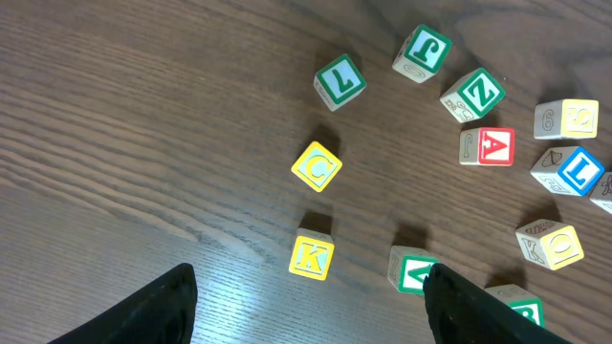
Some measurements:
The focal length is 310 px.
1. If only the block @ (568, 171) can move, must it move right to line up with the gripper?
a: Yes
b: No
b: No
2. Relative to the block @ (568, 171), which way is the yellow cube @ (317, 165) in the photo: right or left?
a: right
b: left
b: left
